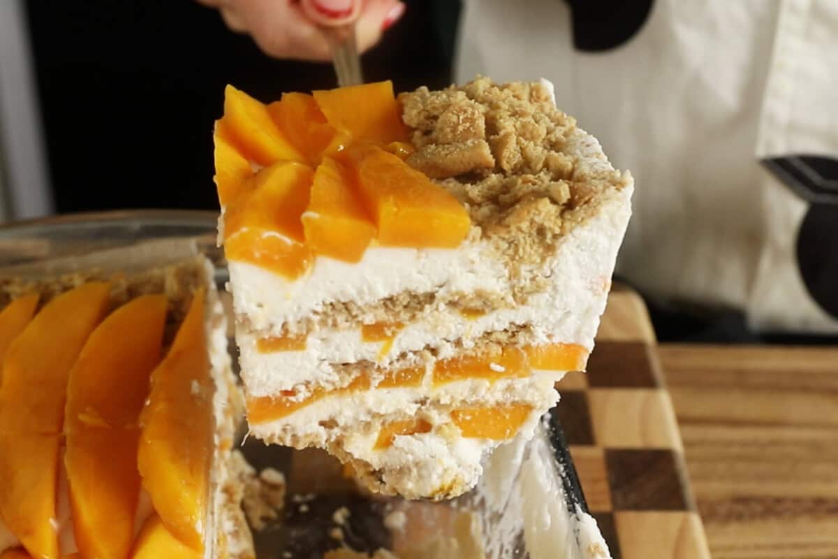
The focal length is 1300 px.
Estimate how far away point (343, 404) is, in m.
0.32
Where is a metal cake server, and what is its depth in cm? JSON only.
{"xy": [345, 54], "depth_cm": 36.9}
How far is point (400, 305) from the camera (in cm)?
30.7
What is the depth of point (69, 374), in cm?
35.2
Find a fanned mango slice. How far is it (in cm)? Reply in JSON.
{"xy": [179, 432], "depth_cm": 34.0}
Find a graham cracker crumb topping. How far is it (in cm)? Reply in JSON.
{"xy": [510, 163], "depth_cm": 31.1}
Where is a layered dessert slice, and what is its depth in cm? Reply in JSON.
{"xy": [412, 269], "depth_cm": 30.0}
